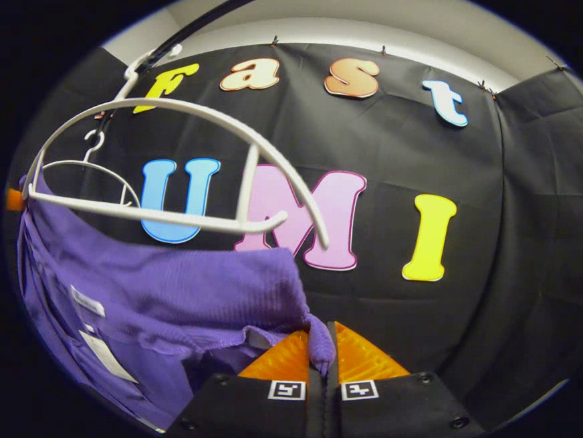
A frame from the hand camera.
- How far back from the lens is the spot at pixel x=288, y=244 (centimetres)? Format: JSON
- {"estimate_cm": 57.7}
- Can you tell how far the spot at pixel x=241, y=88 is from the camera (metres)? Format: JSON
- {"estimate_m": 0.644}
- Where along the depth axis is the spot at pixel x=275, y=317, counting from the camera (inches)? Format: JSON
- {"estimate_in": 5.2}
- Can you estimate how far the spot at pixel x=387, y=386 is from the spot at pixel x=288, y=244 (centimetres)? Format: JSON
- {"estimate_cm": 52.8}
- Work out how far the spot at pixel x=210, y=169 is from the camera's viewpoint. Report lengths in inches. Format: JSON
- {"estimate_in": 24.4}
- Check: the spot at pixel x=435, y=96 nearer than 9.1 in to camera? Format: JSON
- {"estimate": false}
